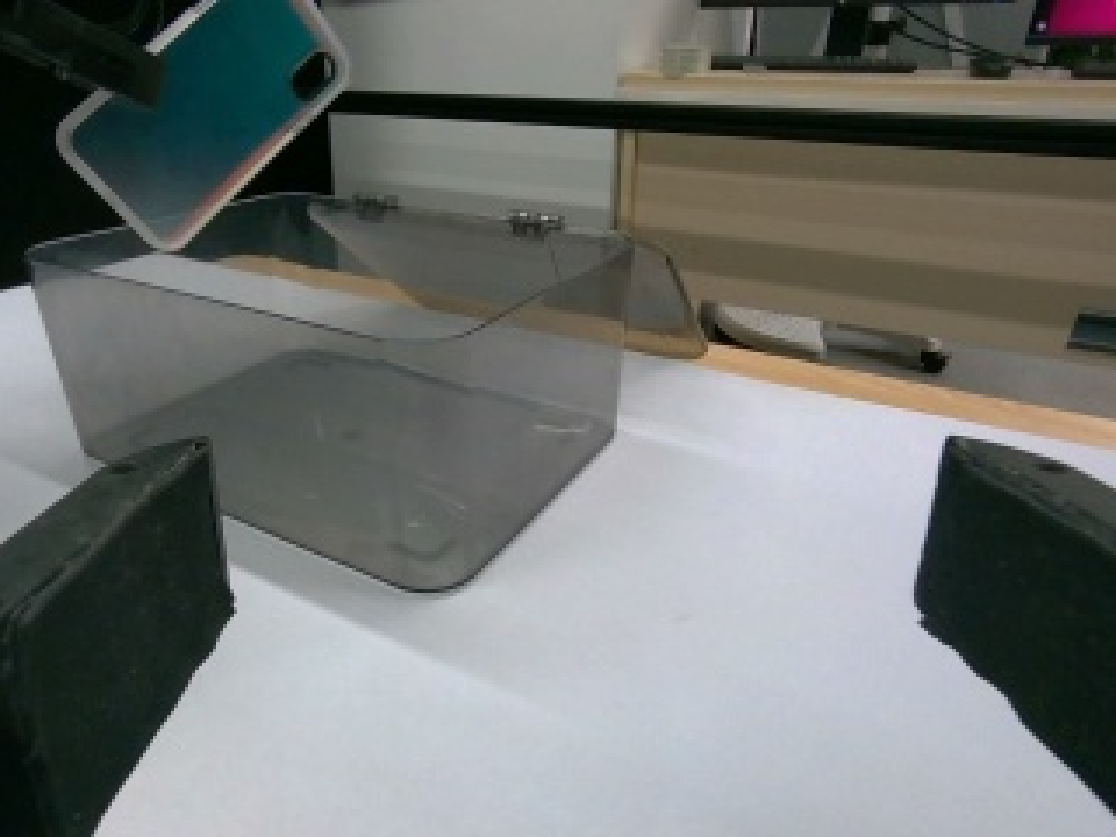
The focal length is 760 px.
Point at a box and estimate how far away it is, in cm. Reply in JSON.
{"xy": [451, 413], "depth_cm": 24.3}
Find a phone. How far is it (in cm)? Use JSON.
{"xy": [169, 158], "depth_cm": 36.4}
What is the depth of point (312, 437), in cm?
26.6
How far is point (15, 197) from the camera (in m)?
1.289
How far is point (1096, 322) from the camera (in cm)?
118.4
